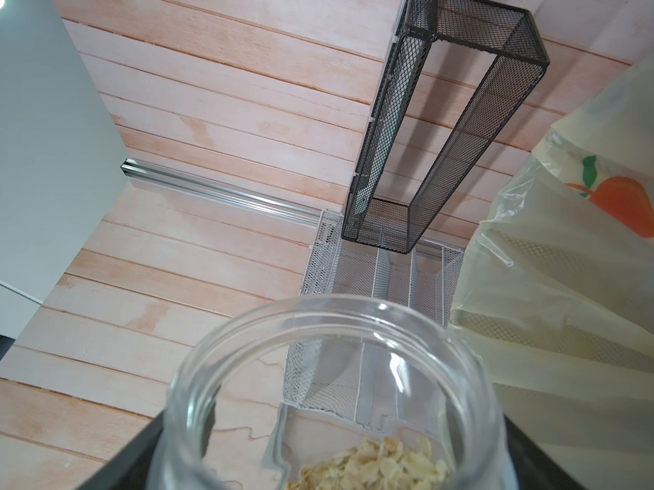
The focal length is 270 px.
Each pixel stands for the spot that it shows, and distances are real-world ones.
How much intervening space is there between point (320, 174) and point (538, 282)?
1.565ft

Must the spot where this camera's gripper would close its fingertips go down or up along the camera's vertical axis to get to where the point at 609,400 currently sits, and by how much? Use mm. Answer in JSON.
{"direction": "down", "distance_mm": 58}

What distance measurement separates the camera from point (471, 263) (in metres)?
0.229

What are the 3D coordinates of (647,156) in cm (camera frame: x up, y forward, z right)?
(4.5, 14.5, 17.4)

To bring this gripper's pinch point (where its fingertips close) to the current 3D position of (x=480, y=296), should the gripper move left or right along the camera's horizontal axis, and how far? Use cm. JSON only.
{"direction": "right", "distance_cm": 12.6}

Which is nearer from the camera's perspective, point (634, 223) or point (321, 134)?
point (634, 223)

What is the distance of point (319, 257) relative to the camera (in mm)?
561

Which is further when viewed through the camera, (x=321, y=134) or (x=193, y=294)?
(x=193, y=294)

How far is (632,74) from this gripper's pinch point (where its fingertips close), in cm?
19.1

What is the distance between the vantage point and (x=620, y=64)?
341 millimetres

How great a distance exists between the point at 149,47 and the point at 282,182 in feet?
1.075

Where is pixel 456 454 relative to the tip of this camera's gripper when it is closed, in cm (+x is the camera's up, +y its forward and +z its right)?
(-0.3, -2.2, 3.3)

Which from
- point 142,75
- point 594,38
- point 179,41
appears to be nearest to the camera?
point 594,38

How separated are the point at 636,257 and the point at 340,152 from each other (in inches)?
18.01

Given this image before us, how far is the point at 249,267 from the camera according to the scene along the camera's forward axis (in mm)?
639

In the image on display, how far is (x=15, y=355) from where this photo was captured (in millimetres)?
516

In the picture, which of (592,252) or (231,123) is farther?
(231,123)

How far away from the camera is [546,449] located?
0.187m

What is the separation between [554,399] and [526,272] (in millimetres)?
92

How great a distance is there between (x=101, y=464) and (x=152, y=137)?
1.965ft

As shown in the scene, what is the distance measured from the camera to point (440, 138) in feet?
1.581

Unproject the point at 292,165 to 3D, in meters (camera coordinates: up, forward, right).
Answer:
(0.167, 0.615, -0.078)

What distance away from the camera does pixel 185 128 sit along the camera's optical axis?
0.601m

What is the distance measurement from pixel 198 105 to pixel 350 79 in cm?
31.5

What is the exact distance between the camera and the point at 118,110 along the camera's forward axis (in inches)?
23.86

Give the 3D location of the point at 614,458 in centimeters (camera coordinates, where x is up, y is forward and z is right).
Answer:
(-13.2, 17.9, 19.0)

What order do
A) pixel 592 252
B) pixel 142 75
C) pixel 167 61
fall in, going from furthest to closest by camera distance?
pixel 142 75, pixel 167 61, pixel 592 252
